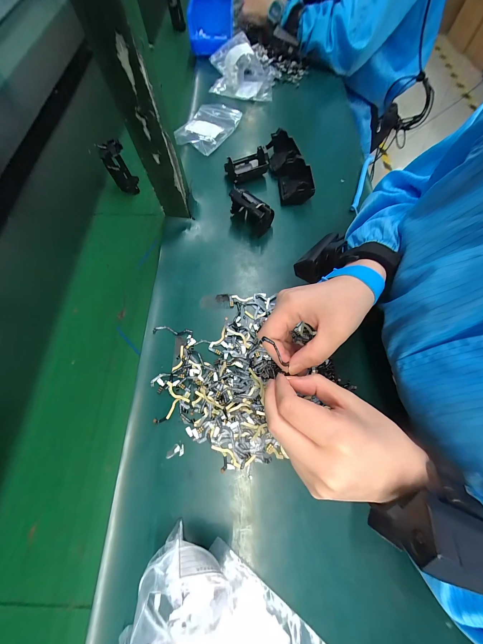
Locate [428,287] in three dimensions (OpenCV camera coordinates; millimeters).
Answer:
(156, -29, 193)

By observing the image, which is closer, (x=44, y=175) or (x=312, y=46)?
(x=44, y=175)

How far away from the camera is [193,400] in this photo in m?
0.282

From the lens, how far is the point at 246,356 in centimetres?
29.9

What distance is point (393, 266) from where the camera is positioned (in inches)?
8.93

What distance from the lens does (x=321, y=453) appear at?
0.495 feet

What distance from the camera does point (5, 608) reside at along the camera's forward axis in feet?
0.742

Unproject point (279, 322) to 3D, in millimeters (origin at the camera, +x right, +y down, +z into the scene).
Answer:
(33, 1, 204)

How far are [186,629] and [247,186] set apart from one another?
0.578 m

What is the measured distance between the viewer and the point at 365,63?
58.3cm

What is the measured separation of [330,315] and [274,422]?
3.93 inches

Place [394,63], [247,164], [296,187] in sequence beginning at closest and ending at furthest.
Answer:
[296,187] → [247,164] → [394,63]

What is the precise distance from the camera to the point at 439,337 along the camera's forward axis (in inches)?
7.68

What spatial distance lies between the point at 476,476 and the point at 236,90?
0.770 metres

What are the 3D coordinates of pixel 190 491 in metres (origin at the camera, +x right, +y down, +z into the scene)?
(-0.055, 0.183, 0.251)

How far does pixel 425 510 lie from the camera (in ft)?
0.448

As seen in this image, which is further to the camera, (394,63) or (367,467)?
(394,63)

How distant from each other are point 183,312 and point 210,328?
4.6cm

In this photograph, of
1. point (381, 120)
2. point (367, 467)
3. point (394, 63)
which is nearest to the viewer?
point (367, 467)

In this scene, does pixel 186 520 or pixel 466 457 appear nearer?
pixel 466 457

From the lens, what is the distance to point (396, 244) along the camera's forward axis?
0.240 metres

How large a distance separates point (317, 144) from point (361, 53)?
194mm

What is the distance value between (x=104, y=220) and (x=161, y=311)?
220 mm
